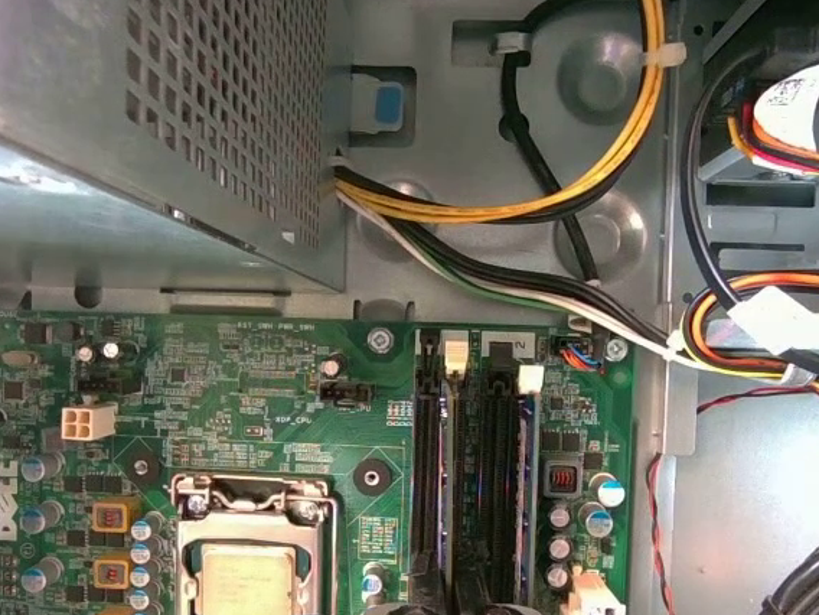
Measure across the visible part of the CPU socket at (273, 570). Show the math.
Real span ≈ 5.0 cm
Edge pixels: (177, 573), (337, 569)
Span in pixels = √((337 − 177)² + (573 − 569)²) = 160 px
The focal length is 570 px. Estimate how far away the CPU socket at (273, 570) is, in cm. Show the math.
Distance = focal length × real span ÷ span in pixels = 570 × 5.0 ÷ 160 = 17.8 cm
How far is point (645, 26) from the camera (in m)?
0.125
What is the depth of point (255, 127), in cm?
9.8
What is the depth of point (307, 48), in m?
0.131
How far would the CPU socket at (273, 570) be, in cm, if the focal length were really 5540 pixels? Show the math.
Distance = focal length × real span ÷ span in pixels = 5540 × 5.0 ÷ 160 = 173.1 cm
